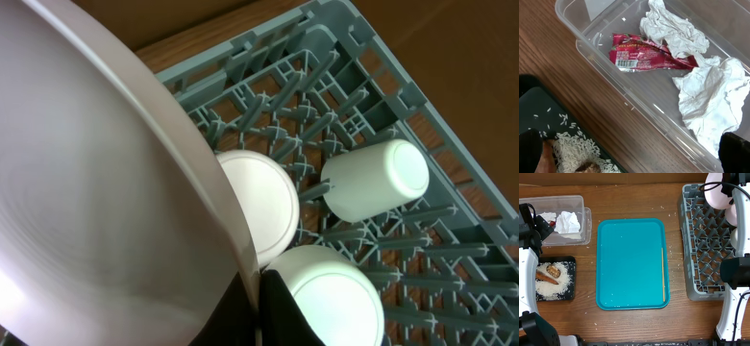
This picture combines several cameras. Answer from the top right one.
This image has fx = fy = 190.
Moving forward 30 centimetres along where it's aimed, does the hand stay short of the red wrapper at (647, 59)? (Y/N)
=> N
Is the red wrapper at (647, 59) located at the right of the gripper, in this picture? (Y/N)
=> Y
